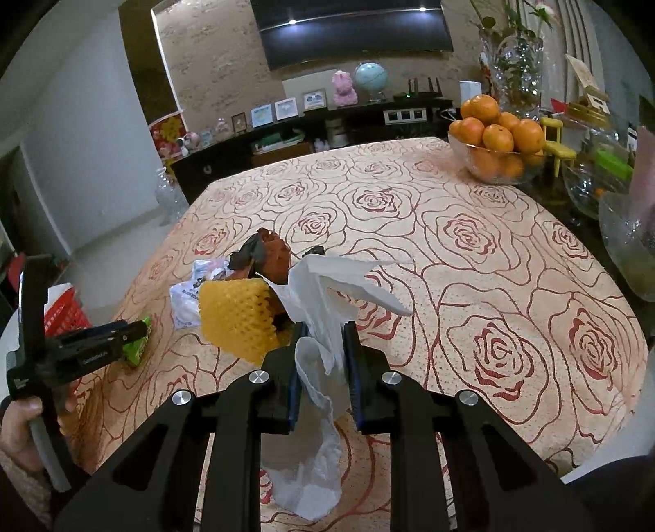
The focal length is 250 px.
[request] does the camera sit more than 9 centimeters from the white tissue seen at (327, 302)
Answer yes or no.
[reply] Yes.
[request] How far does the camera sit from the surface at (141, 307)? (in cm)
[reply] The camera is 27.5 centimeters from the surface at (141, 307).
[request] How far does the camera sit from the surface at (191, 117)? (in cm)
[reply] 143.3 centimeters, roughly.
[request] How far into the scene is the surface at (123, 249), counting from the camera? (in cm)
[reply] Maybe 164.2 centimeters.
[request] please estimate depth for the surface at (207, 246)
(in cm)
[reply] It's 35.3 centimeters away.
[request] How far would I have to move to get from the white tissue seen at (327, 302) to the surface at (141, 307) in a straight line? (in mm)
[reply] Estimated: 296 millimeters.
